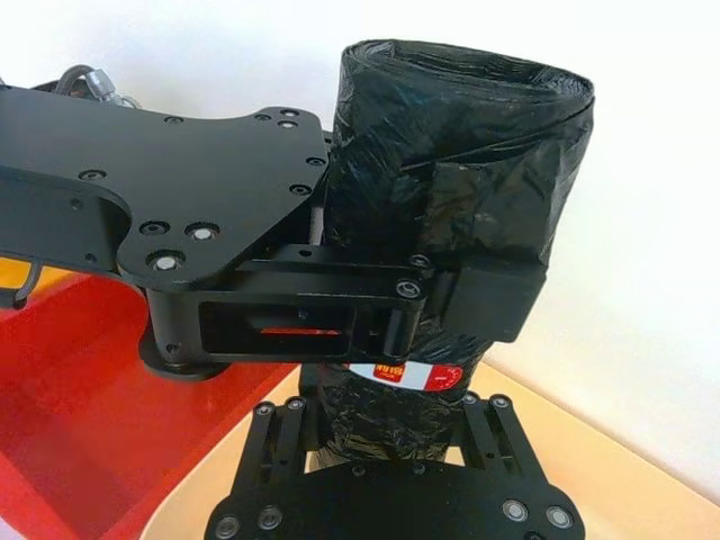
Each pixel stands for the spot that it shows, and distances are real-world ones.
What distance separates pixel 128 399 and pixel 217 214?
1.016ft

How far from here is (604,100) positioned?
0.706ft

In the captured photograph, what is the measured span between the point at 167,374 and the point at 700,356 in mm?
291

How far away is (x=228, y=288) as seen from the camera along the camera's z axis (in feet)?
0.235

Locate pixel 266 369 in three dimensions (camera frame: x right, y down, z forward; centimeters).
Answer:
(-7.9, 8.2, 36.3)

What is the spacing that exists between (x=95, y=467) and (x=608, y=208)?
0.359 metres

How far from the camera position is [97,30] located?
419 mm

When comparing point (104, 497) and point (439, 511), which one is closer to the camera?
point (439, 511)

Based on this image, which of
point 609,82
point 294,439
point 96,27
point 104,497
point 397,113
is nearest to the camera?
point 397,113

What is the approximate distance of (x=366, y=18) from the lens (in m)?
0.268

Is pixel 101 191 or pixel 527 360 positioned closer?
pixel 101 191

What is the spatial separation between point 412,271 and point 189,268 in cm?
4.4

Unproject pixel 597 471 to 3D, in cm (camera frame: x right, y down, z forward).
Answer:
(16.7, 14.3, 31.0)

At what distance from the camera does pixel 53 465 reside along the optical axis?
291mm

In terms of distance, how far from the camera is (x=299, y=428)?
0.454 ft

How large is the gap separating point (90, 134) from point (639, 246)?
0.256m

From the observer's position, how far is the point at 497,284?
0.093 m

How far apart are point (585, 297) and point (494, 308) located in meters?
0.205

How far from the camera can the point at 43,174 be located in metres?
0.084

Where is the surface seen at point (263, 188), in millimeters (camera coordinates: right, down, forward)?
(-20, -17, 92)

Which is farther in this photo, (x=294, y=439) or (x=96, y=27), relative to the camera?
(x=96, y=27)

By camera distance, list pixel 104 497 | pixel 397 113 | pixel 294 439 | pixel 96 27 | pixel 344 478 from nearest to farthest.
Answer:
1. pixel 397 113
2. pixel 344 478
3. pixel 294 439
4. pixel 104 497
5. pixel 96 27

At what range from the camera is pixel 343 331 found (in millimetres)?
96
